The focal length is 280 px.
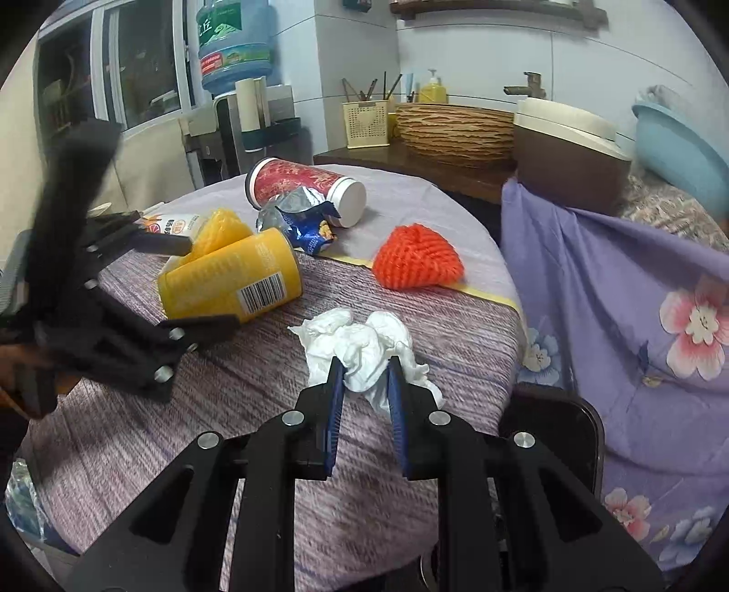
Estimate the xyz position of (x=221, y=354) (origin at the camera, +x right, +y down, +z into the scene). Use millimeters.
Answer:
(-118, 49, 205)

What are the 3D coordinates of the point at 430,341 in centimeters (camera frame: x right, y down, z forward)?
(4.9, 3.6, 20.6)

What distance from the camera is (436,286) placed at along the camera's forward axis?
10.01 inches

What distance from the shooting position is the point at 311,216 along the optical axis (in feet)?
0.954

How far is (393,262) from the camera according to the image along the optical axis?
9.32 inches

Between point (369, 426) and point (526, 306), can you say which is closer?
point (369, 426)

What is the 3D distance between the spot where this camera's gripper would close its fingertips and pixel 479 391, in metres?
0.090

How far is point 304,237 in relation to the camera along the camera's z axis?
0.956ft

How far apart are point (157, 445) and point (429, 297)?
255 mm

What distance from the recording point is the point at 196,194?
55.6cm

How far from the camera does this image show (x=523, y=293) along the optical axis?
490 millimetres

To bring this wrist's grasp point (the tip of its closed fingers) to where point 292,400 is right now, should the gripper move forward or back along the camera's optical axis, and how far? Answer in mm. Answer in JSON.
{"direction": "forward", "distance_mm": 45}

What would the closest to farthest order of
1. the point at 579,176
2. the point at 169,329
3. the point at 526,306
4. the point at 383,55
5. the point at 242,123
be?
1. the point at 169,329
2. the point at 579,176
3. the point at 526,306
4. the point at 242,123
5. the point at 383,55

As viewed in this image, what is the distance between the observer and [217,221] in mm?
210

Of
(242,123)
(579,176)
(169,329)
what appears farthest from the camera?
(242,123)

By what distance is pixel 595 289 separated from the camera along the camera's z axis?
34.8 centimetres

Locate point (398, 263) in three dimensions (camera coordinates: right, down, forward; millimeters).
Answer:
(28, -26, 235)

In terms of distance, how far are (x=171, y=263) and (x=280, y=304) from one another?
0.116 metres

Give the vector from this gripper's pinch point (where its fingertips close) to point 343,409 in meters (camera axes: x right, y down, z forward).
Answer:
(-0.015, 0.037, 0.039)

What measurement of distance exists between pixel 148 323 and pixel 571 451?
19.76 inches

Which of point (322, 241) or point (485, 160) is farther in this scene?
point (485, 160)

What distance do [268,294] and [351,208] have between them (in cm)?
17.0

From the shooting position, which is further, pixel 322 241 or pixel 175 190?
pixel 175 190

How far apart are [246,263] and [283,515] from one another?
0.189 metres

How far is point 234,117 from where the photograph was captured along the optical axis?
25.69 inches

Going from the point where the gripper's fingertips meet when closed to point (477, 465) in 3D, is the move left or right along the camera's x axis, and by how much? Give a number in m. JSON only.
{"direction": "right", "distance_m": 0.027}

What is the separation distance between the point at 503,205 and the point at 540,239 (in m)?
0.094
